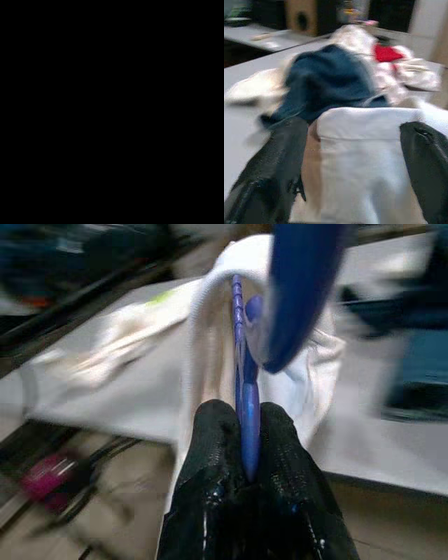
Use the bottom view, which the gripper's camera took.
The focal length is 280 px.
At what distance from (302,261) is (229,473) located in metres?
0.044

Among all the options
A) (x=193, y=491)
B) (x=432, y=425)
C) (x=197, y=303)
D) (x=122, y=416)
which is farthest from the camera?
(x=122, y=416)

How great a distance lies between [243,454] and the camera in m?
0.070

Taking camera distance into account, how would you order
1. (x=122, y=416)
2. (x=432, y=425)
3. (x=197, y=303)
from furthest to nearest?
(x=122, y=416), (x=432, y=425), (x=197, y=303)

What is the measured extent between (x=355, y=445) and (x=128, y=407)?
342mm

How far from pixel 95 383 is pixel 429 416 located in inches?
20.96

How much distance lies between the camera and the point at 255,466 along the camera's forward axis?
0.222 ft

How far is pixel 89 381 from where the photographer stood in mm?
563

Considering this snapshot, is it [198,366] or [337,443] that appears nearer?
[198,366]

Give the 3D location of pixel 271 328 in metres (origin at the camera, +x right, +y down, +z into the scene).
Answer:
(0.011, -0.013, 0.061)

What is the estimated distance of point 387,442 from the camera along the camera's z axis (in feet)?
0.873

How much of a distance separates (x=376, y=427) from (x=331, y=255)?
0.275 metres

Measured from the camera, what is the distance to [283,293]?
0.053m

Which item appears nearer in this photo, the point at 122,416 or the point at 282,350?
the point at 282,350

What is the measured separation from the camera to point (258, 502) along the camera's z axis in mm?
62

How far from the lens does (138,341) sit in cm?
57.3

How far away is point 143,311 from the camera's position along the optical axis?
2.216 feet

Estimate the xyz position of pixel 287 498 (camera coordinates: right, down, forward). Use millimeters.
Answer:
(13, 22, 57)

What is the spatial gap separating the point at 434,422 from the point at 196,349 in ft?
0.824

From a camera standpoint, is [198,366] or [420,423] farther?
[420,423]

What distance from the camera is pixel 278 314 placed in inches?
2.23

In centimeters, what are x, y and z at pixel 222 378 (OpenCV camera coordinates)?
(0.0, -0.6, 15.0)
